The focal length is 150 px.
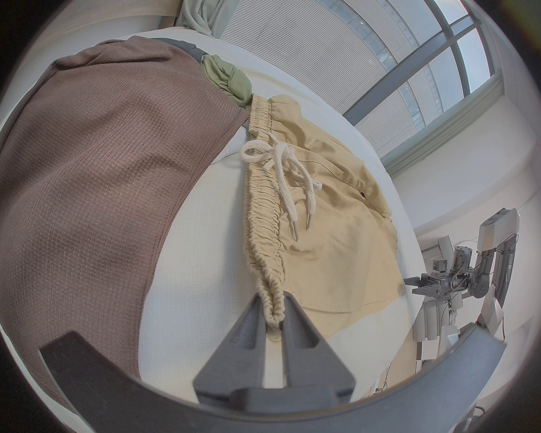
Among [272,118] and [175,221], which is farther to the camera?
[272,118]

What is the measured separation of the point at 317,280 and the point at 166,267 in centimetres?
13.0

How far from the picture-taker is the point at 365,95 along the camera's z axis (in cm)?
94.5

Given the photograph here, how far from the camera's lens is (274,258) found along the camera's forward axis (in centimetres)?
10.3

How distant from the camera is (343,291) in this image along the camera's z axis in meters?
0.140

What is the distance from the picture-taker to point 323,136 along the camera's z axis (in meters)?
0.193

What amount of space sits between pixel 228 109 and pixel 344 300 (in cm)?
24.8

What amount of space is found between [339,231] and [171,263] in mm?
181

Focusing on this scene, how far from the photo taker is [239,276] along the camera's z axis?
4.19 inches

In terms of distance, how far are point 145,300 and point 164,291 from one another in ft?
0.046

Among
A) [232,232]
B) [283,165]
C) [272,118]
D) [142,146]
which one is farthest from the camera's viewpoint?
[272,118]

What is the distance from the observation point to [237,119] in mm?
145

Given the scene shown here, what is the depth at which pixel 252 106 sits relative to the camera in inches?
6.83

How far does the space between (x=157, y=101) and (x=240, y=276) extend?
0.521 feet

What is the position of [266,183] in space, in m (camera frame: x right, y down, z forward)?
(-0.003, -0.031, 0.130)

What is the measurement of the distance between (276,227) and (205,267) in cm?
6.2

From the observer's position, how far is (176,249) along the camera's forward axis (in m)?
0.090

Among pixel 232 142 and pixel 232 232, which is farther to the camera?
pixel 232 142

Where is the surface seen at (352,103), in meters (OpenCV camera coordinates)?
(0.779, -1.077, 1.060)

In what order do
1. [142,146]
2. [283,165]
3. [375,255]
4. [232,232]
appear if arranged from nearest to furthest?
[142,146]
[232,232]
[283,165]
[375,255]

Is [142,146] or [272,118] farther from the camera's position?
[272,118]

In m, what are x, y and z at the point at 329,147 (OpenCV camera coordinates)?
(0.085, -0.099, 0.190)

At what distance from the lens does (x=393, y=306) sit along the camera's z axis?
8.33 inches
